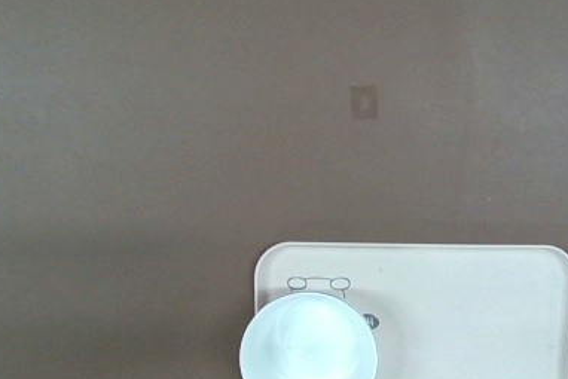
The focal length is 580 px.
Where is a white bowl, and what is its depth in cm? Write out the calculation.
Pixel: (308, 347)
Opposite edges: (240, 357), (376, 357)
Size in the image = 376 - 240 = 136 px
Actual size: about 11.9 cm
Depth = focal length * actual size / size in the image = 580 * 11.9 / 136 = 50.8 cm
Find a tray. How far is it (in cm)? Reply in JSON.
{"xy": [470, 320], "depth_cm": 55.8}
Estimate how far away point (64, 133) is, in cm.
52.1
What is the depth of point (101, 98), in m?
0.518
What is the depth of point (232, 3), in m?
0.511
